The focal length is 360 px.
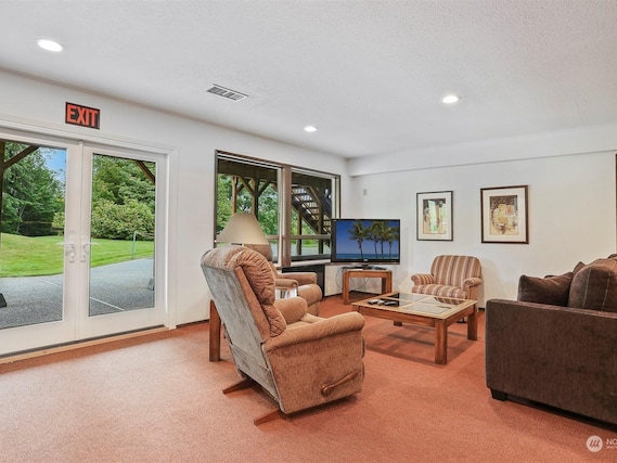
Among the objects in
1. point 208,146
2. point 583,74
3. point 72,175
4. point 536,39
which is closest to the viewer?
point 536,39

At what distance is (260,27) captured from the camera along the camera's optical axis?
2414mm

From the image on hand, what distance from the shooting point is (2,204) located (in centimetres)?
324

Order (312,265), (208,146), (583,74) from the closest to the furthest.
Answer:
(583,74), (208,146), (312,265)

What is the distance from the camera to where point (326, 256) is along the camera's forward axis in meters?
6.36

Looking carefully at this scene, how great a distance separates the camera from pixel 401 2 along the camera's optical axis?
2.12m

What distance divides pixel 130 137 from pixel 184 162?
2.08 feet

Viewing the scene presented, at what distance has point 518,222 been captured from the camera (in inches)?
195

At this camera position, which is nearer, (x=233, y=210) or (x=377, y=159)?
(x=233, y=210)

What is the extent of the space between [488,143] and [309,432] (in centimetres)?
470

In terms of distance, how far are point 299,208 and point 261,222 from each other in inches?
33.5

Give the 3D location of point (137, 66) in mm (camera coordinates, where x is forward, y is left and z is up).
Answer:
(3016, 1405, 1356)

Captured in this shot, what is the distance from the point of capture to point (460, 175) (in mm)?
5496

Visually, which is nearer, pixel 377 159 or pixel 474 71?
pixel 474 71

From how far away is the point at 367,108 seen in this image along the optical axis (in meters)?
3.95

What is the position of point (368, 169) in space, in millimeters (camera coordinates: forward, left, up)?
(6425, -1075, 1106)

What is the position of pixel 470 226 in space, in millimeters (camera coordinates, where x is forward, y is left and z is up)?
(5395, -2455, 83)

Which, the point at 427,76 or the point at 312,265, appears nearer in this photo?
the point at 427,76

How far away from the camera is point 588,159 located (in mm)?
4468

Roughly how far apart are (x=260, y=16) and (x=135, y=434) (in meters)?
2.59

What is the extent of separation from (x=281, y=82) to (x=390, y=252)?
344 cm

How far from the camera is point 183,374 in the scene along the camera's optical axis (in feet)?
9.49

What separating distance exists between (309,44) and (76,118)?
2402 mm
